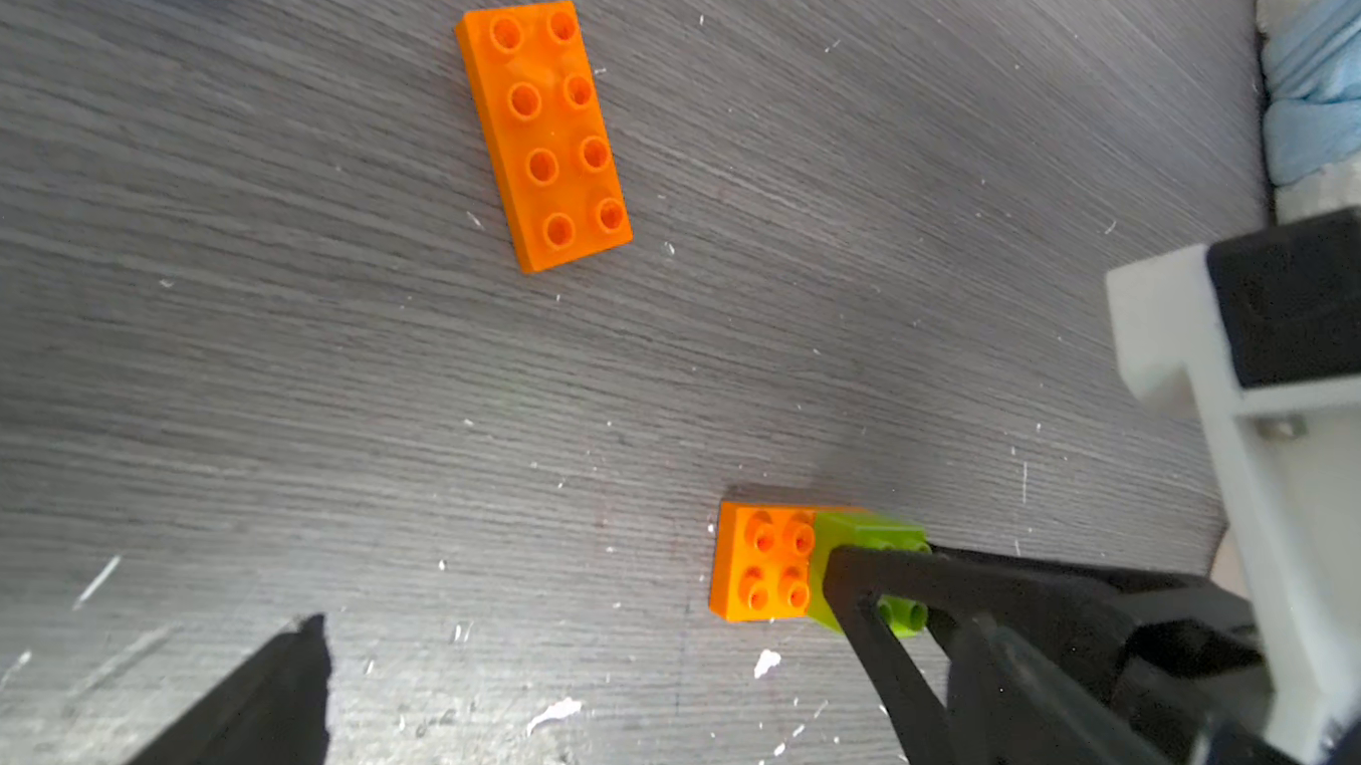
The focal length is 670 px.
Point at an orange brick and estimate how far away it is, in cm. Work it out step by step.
Position in the image: (526, 60)
Opposite edges: (489, 146), (602, 115)
Size in the image = √((602 - 489)² + (146 - 115)²) = 117 px
Actual size ≈ 3.2 cm
Distance from the camera = focal length · actual size / size in the image = 670 · 3.2 / 117 = 18.3 cm
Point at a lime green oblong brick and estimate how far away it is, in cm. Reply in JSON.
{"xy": [862, 529], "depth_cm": 20.0}
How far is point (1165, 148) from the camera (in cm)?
38.4
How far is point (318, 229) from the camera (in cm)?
15.8
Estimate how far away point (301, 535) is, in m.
0.15
